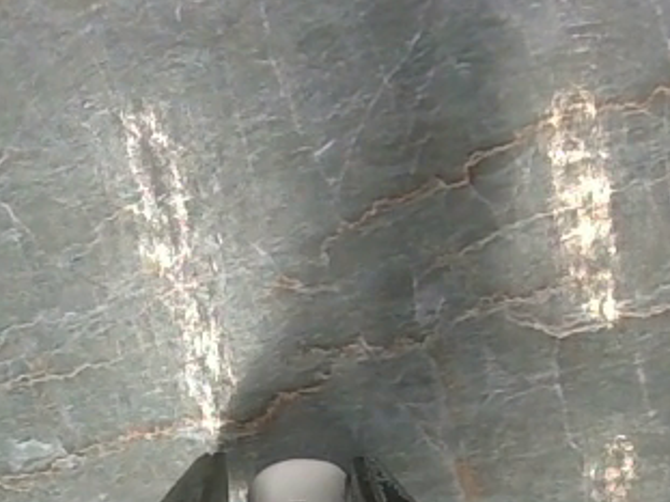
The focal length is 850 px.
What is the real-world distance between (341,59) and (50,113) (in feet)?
0.159

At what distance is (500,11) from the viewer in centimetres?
12.9

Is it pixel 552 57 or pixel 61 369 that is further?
pixel 61 369

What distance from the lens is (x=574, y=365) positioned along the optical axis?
0.140m

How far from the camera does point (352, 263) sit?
0.459 ft

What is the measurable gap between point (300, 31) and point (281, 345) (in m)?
0.051

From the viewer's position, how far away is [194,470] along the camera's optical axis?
132 millimetres

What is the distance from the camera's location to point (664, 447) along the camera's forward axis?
0.141 m

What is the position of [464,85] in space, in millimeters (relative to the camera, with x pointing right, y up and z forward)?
(19, 25, 132)

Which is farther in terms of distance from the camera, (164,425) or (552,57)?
(164,425)

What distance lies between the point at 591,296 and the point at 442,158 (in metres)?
0.033

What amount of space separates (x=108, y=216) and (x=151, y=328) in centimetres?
2.1

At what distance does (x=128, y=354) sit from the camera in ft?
0.486

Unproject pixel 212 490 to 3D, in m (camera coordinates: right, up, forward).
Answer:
(-0.018, -0.036, 0.122)

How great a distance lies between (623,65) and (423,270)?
0.138ft

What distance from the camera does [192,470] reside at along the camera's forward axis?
0.132 m

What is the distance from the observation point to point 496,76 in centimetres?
13.1

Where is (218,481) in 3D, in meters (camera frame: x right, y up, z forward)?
(-0.018, -0.036, 0.128)

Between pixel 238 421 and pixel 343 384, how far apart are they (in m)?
0.021

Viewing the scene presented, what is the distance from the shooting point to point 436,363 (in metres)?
0.142
